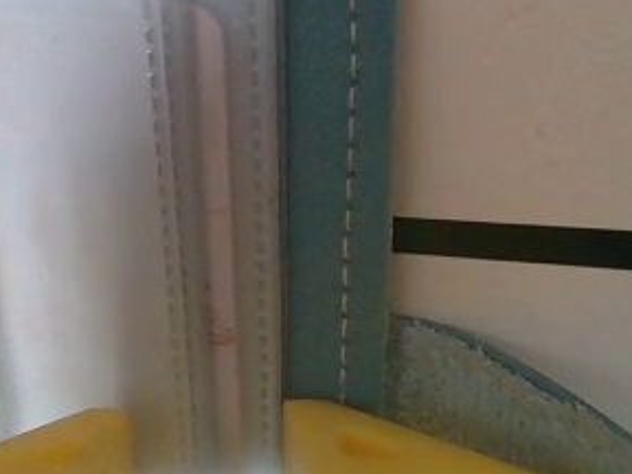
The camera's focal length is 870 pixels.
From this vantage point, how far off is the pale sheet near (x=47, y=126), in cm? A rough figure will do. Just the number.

8

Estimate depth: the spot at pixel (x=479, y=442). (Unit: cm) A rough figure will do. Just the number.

9

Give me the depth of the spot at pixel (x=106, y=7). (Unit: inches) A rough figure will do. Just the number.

3

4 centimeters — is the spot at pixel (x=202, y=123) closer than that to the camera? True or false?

False.

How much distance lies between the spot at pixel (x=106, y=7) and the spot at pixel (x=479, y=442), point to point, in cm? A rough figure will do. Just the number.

6

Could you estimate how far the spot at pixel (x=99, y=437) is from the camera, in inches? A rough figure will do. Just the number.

3

